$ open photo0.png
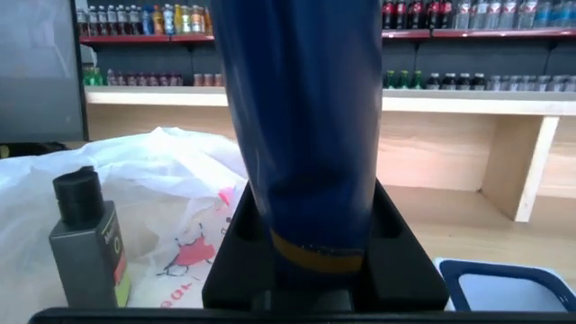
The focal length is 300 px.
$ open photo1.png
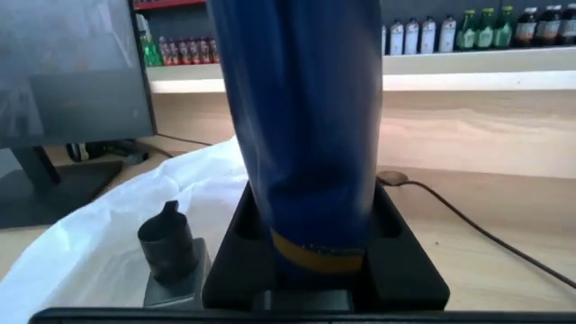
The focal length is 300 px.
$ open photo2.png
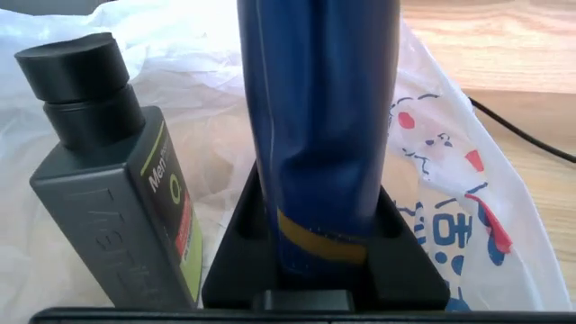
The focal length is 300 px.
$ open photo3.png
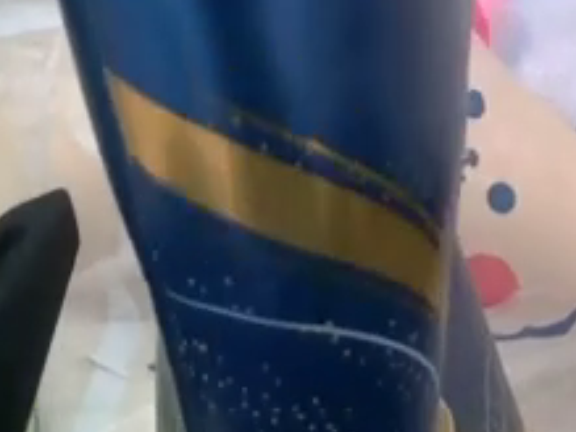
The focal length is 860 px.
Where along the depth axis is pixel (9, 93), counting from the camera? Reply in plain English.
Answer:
That's 0.201 m.
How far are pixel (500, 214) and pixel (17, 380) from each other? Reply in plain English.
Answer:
Best guess: 0.119 m.
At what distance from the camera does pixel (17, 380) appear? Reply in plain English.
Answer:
Looks like 0.103 m.
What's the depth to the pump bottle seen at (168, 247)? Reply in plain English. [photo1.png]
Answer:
The depth is 0.180 m.
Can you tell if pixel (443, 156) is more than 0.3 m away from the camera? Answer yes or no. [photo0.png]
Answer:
yes
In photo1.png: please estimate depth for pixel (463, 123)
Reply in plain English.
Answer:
Estimated at 0.417 m.
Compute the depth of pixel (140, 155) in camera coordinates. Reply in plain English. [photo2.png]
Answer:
Approximately 0.111 m.
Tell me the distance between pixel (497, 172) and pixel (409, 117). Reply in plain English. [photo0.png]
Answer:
Looks like 0.159 m.
